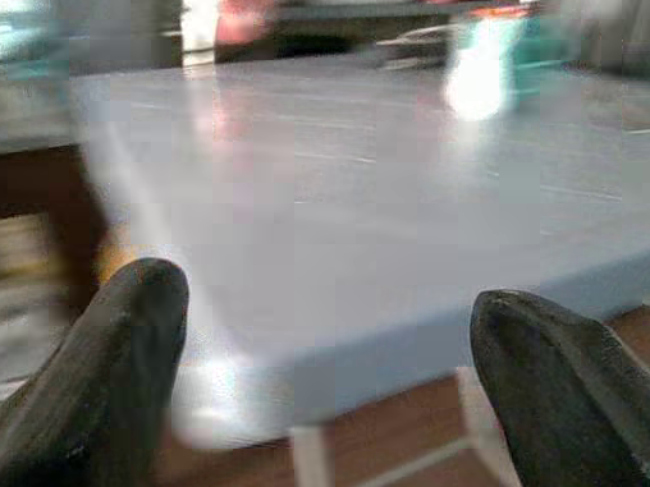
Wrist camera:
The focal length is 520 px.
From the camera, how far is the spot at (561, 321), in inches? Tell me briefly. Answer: The spot at (561, 321) sits 3.2 in from the camera.
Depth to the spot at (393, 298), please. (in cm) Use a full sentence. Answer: The distance between the lens and the spot at (393, 298) is 24.2 cm.
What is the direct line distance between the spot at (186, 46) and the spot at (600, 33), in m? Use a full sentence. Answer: The segment joining the spot at (186, 46) and the spot at (600, 33) has a length of 0.821 m.
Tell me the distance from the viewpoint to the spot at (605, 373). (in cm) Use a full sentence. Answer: The spot at (605, 373) lies at roughly 6.9 cm from the camera.
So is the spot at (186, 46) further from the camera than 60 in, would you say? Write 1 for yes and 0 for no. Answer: 0
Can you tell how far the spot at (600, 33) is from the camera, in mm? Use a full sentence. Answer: Looking through the camera, the spot at (600, 33) is about 1080 mm away.
